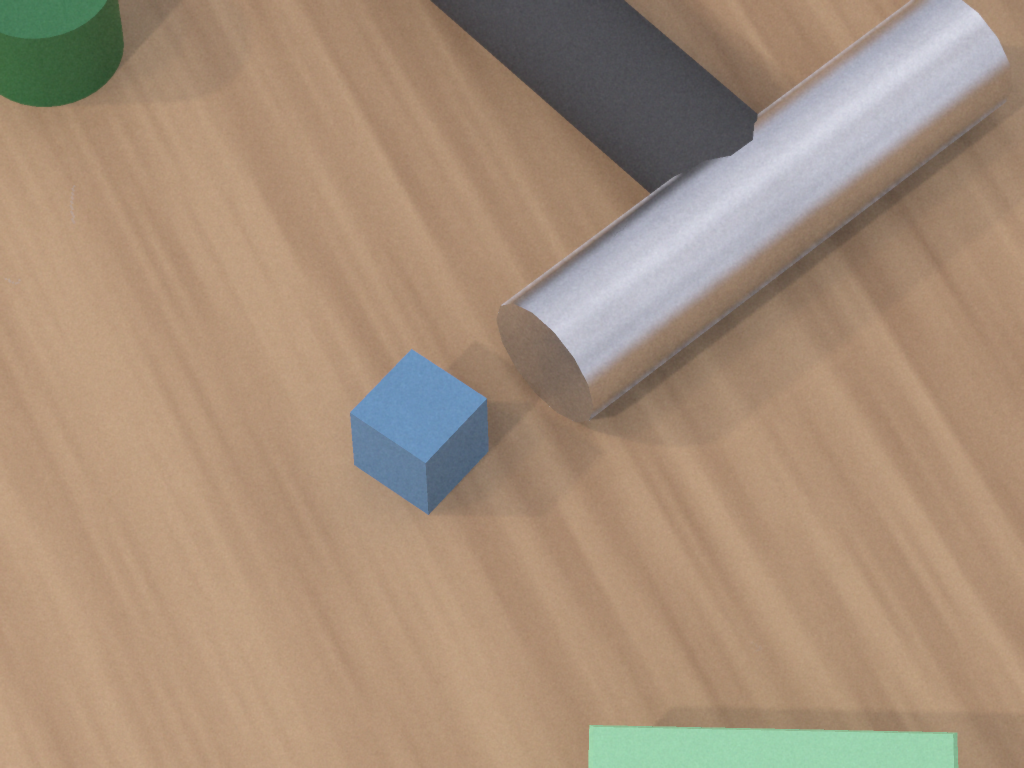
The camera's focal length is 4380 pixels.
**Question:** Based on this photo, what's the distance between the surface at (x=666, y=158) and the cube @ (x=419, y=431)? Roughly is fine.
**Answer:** 76 mm.

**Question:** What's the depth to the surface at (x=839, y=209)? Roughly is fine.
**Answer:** 830 mm.

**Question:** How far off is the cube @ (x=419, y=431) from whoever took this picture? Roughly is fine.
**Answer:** 801 mm.

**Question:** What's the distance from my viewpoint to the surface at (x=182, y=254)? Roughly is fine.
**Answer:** 846 mm.

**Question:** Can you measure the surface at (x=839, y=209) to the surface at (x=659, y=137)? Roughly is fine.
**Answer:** 37 mm.

